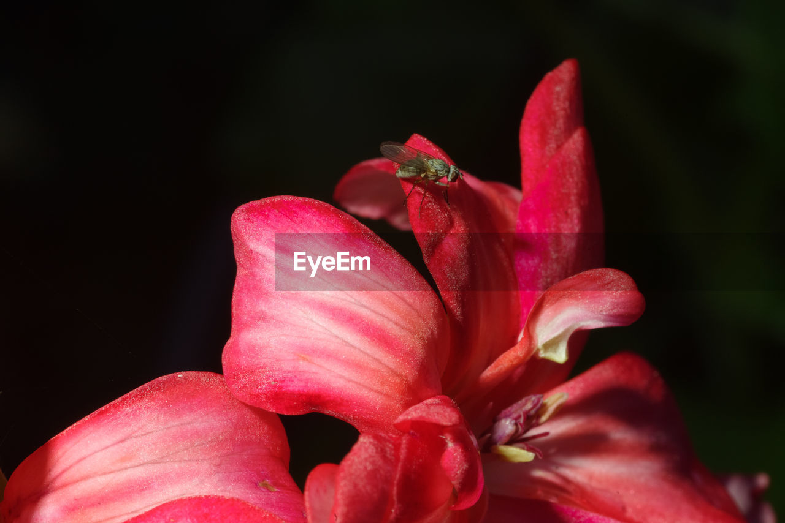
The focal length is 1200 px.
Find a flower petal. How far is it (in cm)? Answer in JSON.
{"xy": [470, 263], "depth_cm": 9.1}
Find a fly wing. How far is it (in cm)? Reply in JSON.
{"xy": [405, 155], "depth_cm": 9.2}
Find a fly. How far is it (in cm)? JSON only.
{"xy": [420, 166], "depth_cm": 9.0}
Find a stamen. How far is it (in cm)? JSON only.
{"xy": [520, 427], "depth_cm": 9.5}
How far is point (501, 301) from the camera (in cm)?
9.6
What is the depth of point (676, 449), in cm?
10.2
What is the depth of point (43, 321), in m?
0.11
